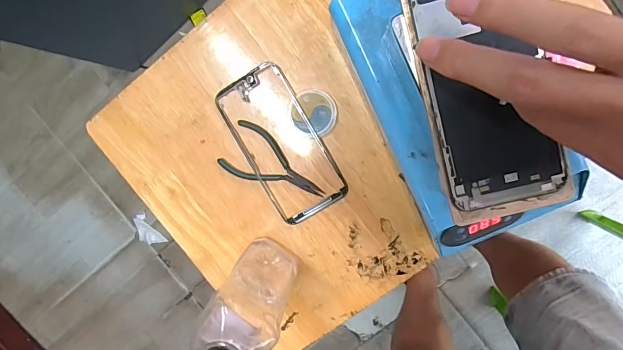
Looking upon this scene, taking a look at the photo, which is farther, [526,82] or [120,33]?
[120,33]

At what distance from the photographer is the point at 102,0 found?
0.855m

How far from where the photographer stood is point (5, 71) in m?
1.112

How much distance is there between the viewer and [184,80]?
0.402m

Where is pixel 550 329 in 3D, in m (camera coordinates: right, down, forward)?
(0.334, 0.216, 0.562)

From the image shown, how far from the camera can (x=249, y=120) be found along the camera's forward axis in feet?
1.325

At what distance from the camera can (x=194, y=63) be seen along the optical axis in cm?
39.9

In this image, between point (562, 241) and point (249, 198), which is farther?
point (562, 241)

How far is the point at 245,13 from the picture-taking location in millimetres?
387

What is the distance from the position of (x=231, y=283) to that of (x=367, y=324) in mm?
895

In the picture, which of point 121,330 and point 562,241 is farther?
point 121,330

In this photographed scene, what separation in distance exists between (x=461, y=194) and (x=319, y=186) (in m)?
0.173

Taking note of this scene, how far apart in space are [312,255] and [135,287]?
0.994m

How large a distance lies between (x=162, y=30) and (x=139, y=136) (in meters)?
0.699

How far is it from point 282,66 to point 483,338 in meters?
1.118

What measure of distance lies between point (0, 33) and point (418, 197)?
76.5 cm

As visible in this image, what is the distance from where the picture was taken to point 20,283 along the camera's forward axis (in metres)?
1.245

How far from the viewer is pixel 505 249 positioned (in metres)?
0.823

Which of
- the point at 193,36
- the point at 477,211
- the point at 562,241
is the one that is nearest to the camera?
the point at 477,211

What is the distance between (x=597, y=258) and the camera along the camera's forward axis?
3.651ft

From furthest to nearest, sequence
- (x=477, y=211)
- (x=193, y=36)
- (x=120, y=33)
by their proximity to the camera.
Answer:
(x=120, y=33), (x=193, y=36), (x=477, y=211)

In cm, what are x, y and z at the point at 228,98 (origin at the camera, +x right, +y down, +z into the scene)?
(-8.5, -7.8, 40.0)

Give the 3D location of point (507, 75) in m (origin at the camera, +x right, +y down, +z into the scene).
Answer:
(0.089, -0.045, 0.179)
